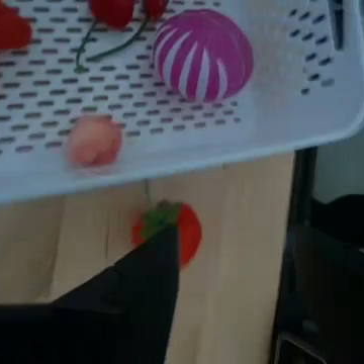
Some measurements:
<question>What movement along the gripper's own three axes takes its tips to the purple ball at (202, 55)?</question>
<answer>1.3cm to the left / 6.1cm up / 8.5cm forward</answer>
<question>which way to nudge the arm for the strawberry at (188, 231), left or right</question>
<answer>Left</answer>
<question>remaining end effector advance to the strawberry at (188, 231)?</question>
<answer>About 5.6cm</answer>
